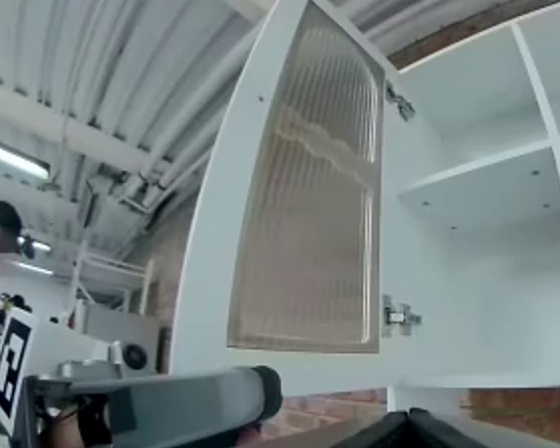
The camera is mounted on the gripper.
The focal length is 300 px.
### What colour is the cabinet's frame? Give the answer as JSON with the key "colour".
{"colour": "white"}

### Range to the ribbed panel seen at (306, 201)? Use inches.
Approximately 15.1 inches

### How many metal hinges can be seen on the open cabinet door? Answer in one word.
Two

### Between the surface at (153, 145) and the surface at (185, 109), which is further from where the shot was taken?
The surface at (153, 145)

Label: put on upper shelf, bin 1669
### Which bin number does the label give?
Bin 1669

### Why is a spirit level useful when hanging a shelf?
Its bubble shows whether the shelf is horizontal.

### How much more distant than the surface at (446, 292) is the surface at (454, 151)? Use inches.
Approximately 6.5 inches

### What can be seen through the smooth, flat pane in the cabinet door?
The pane is ribbed, not smooth.

